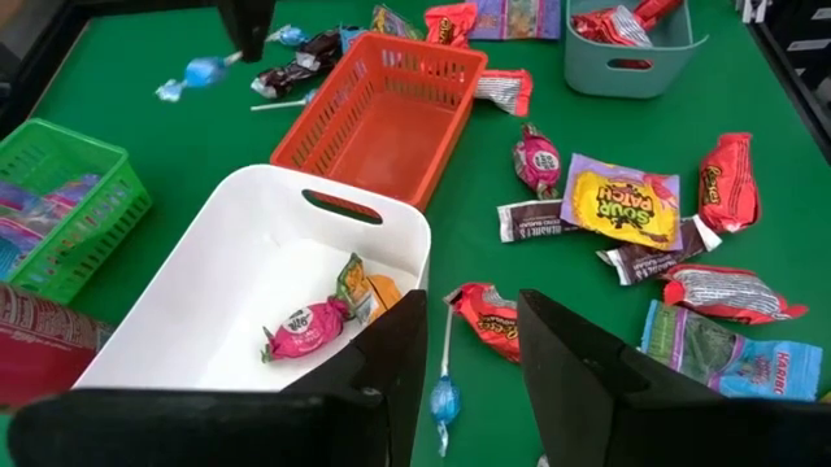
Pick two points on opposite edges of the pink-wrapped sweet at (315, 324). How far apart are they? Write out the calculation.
Physical size: about 6.1 cm
Endpoints: (261, 352), (347, 309)
Size in pixels = sqrt((347 - 261)^2 + (352 - 309)^2) = 96 px
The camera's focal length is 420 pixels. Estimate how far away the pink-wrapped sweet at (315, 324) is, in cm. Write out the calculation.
Distance from the camera = focal length * physical size / size in pixels = 420 * 6.1 / 96 = 26.7 cm
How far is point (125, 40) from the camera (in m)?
0.478
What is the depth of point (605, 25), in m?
0.353
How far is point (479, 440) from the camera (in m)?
0.247
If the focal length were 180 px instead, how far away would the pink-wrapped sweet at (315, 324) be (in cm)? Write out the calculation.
Distance from the camera = focal length * physical size / size in pixels = 180 * 6.1 / 96 = 11.4 cm
